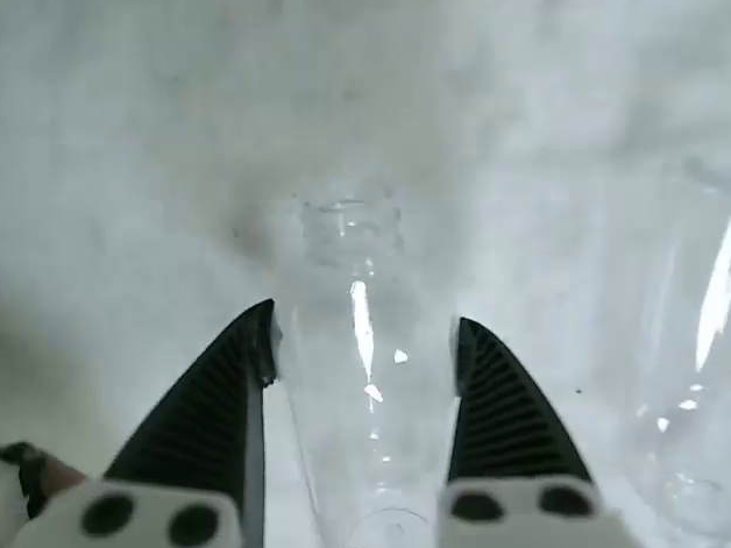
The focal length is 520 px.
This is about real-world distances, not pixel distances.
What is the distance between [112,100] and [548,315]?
12.2 cm

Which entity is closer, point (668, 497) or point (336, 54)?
point (336, 54)

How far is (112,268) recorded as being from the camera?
0.457 feet

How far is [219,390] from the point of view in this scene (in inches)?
4.09

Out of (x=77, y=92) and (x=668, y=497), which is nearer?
(x=77, y=92)

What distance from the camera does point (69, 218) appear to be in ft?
0.439

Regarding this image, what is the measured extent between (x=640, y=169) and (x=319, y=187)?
0.257ft

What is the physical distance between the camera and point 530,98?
121 millimetres

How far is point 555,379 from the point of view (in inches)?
6.00

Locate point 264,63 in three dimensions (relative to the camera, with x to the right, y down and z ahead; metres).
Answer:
(-0.023, -0.047, 0.118)

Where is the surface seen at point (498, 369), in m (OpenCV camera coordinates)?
(0.029, 0.021, 0.113)

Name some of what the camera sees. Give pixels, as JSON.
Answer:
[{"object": "uncapped bottle", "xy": [364, 381]}]

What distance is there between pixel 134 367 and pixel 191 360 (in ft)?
0.054

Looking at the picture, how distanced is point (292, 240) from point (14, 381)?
93mm

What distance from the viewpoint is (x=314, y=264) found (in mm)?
138

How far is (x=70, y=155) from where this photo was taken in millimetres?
127

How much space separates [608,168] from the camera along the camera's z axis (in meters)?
0.127
